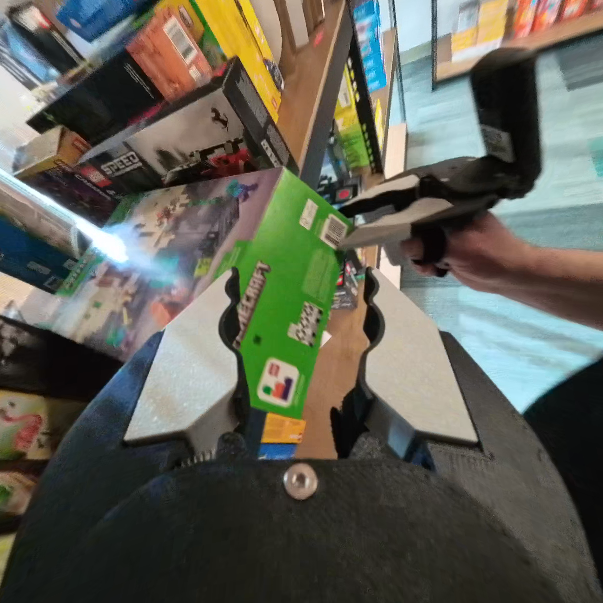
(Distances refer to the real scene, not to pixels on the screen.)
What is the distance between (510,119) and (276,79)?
1.457 ft

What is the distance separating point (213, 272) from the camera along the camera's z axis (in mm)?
206

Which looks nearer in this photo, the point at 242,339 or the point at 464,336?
the point at 242,339

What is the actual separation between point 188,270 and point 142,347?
148mm

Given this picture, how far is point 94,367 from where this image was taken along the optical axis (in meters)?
0.323

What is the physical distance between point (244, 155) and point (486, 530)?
329mm

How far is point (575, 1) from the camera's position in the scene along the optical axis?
66.38 inches

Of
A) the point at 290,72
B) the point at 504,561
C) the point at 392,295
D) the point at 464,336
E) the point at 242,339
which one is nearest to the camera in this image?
the point at 504,561

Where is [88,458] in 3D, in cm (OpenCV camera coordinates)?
(-4.5, 3.3, 5.7)

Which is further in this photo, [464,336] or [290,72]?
[464,336]

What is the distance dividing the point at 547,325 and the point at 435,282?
0.486 meters

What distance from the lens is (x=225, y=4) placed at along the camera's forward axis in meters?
0.353

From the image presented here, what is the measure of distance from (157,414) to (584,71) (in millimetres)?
2824

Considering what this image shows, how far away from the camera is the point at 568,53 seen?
5.715 ft

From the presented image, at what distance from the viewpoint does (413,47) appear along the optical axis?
2.337 meters

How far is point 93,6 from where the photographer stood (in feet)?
1.080

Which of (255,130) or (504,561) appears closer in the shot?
(504,561)

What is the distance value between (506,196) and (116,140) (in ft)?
1.346

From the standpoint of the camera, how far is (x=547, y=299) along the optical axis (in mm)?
268

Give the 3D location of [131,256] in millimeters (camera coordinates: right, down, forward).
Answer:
(-174, -47, 272)

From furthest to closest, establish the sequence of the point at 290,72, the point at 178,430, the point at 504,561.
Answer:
the point at 290,72 > the point at 178,430 > the point at 504,561

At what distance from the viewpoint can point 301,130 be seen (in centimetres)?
41.6

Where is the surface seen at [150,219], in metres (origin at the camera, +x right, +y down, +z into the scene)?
(-0.165, -0.091, 0.291)
